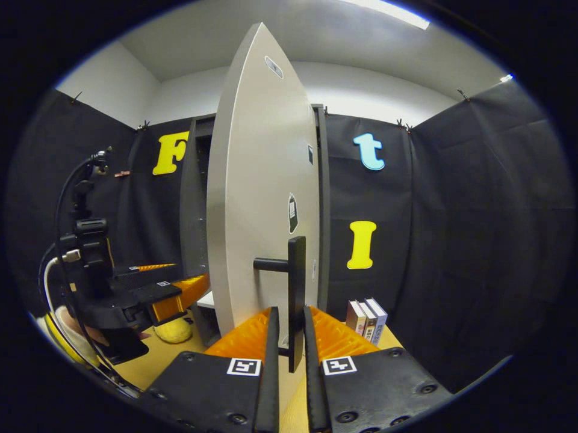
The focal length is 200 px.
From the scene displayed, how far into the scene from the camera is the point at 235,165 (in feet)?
0.39

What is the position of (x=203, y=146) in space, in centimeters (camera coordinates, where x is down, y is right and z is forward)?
(-19.4, -20.6, 40.8)

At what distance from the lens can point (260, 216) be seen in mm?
150

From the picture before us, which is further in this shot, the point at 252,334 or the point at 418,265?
the point at 418,265

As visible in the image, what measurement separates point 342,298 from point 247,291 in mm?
935

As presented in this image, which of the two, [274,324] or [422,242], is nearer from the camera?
[274,324]

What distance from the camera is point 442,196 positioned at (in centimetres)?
69.1

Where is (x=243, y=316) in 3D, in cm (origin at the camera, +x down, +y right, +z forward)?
(7.8, -3.1, 11.4)

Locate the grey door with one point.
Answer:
[257,198]

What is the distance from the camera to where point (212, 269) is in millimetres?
109

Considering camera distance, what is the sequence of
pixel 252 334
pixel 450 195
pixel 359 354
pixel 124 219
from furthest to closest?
pixel 124 219, pixel 450 195, pixel 252 334, pixel 359 354

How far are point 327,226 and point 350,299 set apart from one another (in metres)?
0.73

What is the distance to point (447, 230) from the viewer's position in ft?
2.13

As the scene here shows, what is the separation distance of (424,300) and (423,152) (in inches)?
34.51

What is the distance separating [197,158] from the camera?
15.61 inches

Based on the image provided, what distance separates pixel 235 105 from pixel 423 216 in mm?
1015

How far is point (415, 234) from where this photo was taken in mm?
859

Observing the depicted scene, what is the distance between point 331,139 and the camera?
36.57 inches

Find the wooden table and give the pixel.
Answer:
(167, 361)
